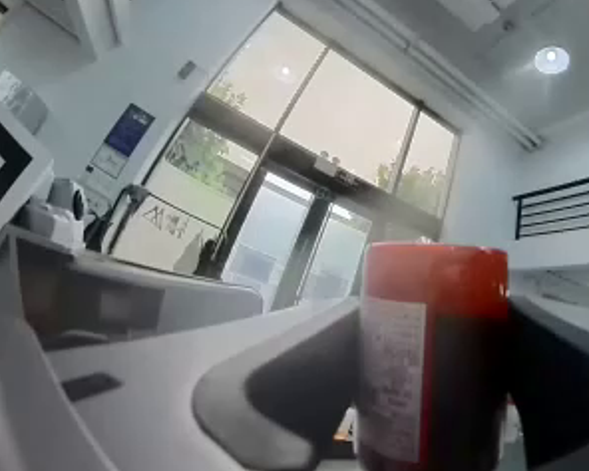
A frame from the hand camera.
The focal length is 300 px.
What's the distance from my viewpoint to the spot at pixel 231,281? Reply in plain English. 3.36 m, roughly.
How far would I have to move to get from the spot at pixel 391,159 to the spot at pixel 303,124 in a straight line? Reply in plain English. They're about 1.31 m apart.
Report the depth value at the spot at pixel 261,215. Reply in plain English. 3.48 m from the camera.
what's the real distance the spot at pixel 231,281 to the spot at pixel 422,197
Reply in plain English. It's about 2.71 m.
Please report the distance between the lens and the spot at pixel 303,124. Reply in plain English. That's 3.63 m.
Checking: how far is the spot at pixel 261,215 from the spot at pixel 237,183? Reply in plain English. Just about 0.42 m.
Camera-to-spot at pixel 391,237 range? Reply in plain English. The camera is 3.83 m from the spot at pixel 391,237.
